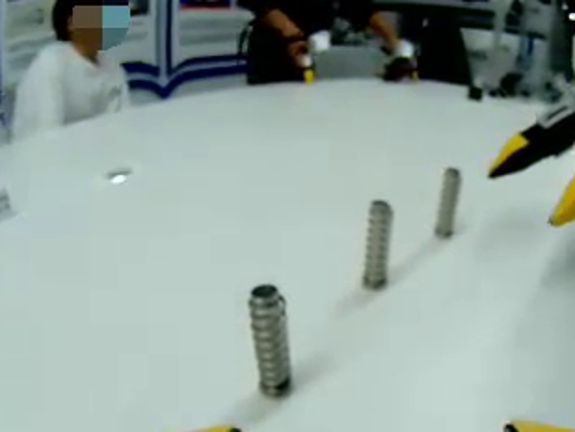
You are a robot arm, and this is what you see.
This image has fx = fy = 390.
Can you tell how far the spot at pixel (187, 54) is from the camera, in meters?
approx. 2.133m
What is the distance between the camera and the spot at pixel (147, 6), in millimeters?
approx. 1867mm
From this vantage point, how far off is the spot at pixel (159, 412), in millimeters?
approx. 165mm
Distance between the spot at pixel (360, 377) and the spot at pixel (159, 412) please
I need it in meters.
approx. 0.101m
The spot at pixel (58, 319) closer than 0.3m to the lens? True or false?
true
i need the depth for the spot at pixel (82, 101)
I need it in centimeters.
approx. 103.3cm
